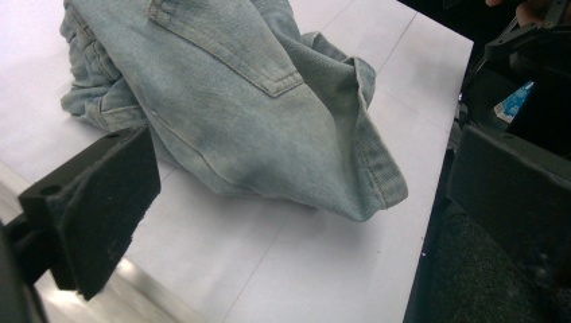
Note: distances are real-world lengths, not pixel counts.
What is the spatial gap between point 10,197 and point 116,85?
0.094 metres

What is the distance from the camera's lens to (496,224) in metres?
0.074

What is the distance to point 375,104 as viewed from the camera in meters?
0.332

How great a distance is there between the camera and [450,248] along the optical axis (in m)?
0.253

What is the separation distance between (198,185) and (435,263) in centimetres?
21.0

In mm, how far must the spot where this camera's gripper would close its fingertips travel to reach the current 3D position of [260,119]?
67

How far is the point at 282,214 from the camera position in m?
0.226

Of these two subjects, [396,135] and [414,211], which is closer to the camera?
[414,211]

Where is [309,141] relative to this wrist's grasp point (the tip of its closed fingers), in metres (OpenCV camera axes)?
(0.010, -0.008, 0.075)

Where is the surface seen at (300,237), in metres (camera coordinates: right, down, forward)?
(0.011, 0.057, 0.220)

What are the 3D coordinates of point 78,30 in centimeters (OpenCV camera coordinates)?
(-13.6, -8.6, 19.0)

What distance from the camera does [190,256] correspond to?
19.1cm

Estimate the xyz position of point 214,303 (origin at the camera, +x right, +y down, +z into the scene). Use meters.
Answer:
(-0.044, 0.088, 0.180)

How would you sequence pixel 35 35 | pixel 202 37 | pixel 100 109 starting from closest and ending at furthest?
pixel 202 37 → pixel 100 109 → pixel 35 35

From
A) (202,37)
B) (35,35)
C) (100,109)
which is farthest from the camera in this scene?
(35,35)

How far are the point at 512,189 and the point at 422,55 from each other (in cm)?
41.1

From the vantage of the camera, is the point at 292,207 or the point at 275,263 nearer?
the point at 275,263

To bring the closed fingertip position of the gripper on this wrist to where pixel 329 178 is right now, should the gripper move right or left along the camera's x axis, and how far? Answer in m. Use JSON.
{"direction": "right", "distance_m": 0.022}

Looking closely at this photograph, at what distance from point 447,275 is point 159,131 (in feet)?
0.822

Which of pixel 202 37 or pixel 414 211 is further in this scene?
pixel 414 211

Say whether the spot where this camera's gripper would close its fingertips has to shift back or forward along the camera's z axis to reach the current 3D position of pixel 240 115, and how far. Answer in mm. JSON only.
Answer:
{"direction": "forward", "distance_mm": 56}

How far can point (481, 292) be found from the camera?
22.5cm

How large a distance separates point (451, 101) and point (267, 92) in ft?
1.018

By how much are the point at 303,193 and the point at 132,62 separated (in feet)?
0.411

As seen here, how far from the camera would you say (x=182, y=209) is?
0.677ft

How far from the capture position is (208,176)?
0.579 feet

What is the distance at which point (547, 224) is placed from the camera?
62 millimetres
